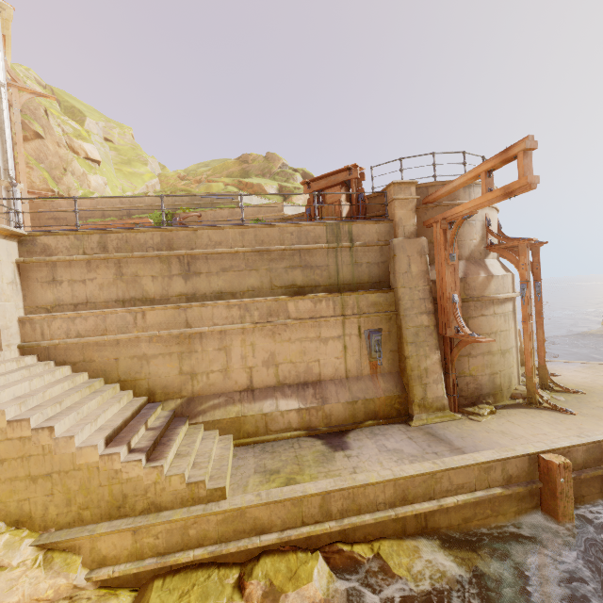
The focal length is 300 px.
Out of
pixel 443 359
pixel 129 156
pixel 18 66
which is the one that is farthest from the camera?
pixel 18 66

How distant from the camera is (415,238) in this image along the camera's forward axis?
29.7 ft

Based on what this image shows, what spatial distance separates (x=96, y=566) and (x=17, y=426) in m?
2.79

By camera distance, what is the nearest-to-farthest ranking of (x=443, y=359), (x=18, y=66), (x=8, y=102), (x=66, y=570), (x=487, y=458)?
(x=66, y=570) < (x=487, y=458) < (x=443, y=359) < (x=8, y=102) < (x=18, y=66)

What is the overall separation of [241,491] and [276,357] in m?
3.37

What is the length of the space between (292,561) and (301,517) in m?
0.70

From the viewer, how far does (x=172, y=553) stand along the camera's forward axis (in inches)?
214

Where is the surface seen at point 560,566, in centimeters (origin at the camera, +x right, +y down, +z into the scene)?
(543, 557, 633)

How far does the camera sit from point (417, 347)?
28.6 ft

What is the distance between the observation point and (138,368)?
26.0 ft

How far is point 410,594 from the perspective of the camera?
5.32 m

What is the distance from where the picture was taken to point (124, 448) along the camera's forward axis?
18.4 feet

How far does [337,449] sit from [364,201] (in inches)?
302

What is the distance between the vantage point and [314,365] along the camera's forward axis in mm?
8719

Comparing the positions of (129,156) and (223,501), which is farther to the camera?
(129,156)

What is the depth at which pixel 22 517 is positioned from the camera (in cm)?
519

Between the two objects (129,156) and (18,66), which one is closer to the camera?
(129,156)

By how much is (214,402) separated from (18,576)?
14.1 feet

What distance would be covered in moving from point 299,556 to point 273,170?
27.7m

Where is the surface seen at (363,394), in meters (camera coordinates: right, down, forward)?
(1.77, 2.66, 8.63)

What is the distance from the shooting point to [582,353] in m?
23.6

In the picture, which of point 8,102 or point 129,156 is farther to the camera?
point 129,156

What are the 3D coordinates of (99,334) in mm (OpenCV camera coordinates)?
(-5205, 861, 7766)
